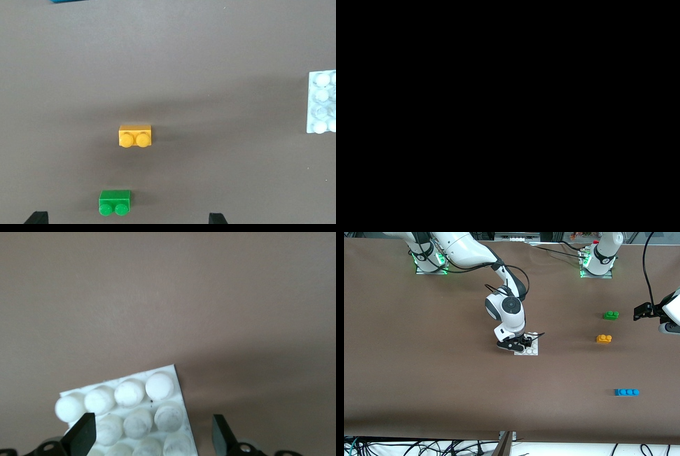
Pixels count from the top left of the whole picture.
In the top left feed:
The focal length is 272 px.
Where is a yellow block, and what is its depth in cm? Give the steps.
Position in the image: (135, 137)
Edge pixels: (119, 136), (150, 136)
Size in pixels = 150 - 119 = 31 px
True size ≈ 5.9 cm
Depth = focal length × true size / size in pixels = 272 × 5.9 / 31 = 51.8 cm
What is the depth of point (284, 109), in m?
0.552
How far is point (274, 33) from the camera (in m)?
0.515
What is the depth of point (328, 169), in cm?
58.5
